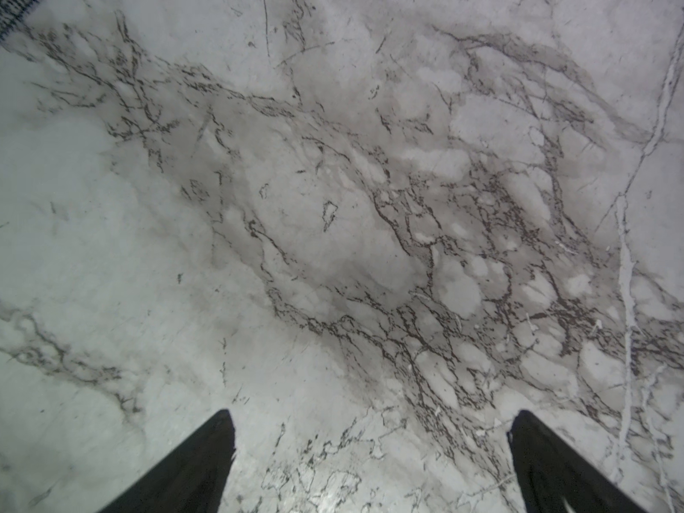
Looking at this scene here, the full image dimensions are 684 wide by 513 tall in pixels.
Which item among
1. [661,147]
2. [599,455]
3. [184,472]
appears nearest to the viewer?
[184,472]

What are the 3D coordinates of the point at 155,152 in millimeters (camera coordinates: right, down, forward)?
(-102, -54, 173)

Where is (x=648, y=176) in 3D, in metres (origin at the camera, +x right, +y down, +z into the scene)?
(0.185, -0.046, 0.155)

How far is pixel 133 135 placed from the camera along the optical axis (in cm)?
17.5

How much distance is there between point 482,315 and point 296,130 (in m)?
0.14

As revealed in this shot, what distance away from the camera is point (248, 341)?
6.08 inches

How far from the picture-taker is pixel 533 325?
0.481ft

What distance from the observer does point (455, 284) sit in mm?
152

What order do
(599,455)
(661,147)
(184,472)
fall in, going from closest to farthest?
(184,472), (599,455), (661,147)

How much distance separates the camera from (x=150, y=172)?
171 mm

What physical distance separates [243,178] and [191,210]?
0.03 meters

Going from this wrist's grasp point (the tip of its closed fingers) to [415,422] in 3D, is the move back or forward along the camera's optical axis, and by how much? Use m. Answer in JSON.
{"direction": "forward", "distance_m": 0.051}

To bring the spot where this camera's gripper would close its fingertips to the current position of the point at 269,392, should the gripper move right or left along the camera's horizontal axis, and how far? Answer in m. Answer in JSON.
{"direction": "left", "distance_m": 0.045}

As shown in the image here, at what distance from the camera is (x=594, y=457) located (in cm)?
13.5

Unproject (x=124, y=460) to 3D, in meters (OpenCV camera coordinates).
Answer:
(-0.105, 0.093, 0.149)

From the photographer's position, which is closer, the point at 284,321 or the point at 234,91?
the point at 284,321

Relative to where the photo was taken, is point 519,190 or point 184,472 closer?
point 184,472

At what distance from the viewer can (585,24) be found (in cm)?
17.3

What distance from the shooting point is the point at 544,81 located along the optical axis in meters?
0.17

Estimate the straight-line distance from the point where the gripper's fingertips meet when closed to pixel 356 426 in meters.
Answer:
0.06

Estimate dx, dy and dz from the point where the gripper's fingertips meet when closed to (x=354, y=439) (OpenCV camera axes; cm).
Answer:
(-0.2, 3.4, 5.1)

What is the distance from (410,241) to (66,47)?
22.3 centimetres

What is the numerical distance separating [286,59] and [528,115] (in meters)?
0.15

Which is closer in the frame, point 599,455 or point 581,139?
point 599,455

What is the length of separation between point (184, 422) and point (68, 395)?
0.192 feet

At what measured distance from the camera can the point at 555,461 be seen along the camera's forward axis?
65 mm

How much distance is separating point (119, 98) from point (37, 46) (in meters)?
0.06
